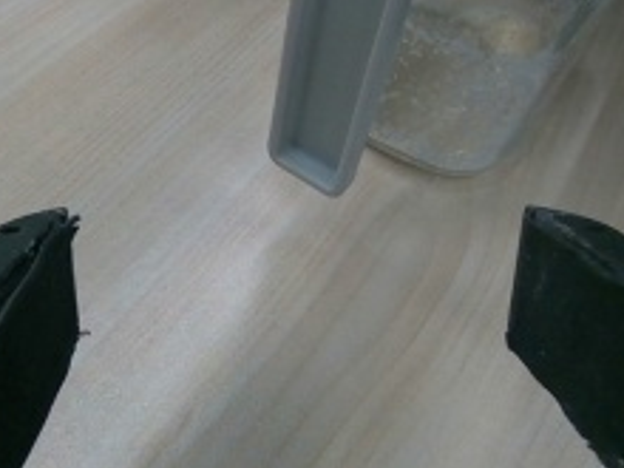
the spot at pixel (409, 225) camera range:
0.179 metres.
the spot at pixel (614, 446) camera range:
0.082 metres.
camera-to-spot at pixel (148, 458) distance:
0.138 metres.
